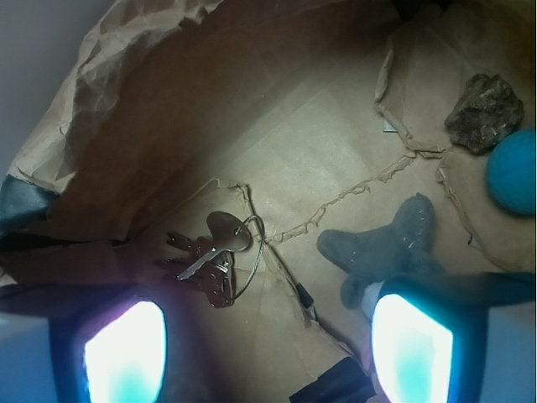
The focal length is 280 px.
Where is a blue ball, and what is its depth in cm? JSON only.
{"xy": [516, 172], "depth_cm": 11.1}
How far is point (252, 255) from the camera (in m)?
0.174
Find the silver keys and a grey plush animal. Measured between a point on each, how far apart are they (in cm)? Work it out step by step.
Silver keys: at (213, 253), depth ≈ 18.1 cm
Grey plush animal: at (386, 247), depth ≈ 13.2 cm
Difference across the image ≈ 9.1 cm
Depth difference = 18.1 - 13.2 = 4.9 cm
Total distance = √(difference across the image² + depth difference²) = √(9.1² + 4.9²) = 10.3 cm
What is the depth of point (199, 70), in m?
0.148
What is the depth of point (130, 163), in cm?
15.8
